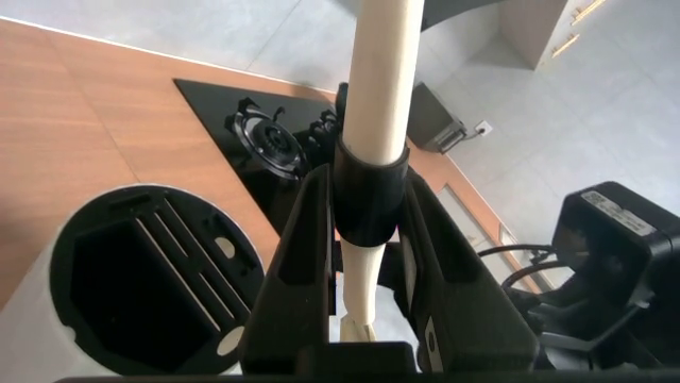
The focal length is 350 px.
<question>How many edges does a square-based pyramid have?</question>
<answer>Eight edges</answer>
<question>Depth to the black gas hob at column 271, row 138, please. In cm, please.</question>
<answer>69.5 centimetres</answer>
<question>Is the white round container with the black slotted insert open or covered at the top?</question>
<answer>It is open at the top.</answer>
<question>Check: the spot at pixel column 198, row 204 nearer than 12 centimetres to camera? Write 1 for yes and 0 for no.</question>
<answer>0</answer>
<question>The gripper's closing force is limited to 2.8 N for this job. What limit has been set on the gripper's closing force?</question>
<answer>The closing force is limited to 2.8 N.</answer>
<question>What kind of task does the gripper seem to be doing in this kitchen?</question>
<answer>Handling a kitchen utensil</answer>
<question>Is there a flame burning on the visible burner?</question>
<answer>No, it's unlit</answer>
